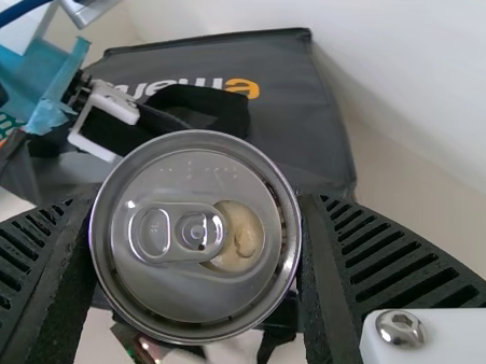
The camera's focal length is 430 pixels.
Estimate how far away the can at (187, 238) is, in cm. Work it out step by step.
Physical size ≈ 5.3 cm
Edge pixels: (94, 262), (299, 210)
Size in the image = sqrt((299 - 94)^2 + (262 - 210)^2) = 211 px
Depth = focal length * physical size / size in the image = 430 * 5.3 / 211 = 10.8 cm
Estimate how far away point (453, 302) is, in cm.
7.6
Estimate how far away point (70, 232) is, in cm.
9.9
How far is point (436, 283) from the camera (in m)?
0.08
